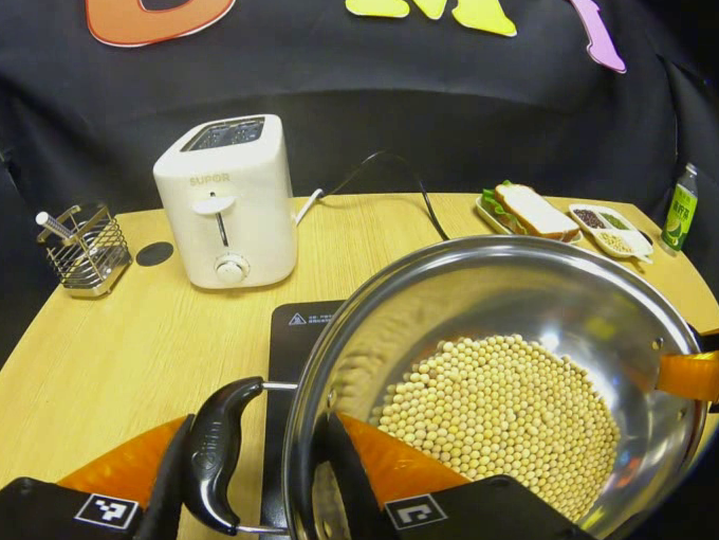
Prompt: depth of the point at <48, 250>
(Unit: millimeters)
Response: Roughly 252 mm.

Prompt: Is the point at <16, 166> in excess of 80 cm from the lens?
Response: No.

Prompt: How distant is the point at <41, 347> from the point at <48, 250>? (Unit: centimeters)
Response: Just about 12.6 cm.

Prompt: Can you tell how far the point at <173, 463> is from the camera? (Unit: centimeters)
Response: The depth is 8.3 cm.

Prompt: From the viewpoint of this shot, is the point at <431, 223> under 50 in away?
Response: Yes.

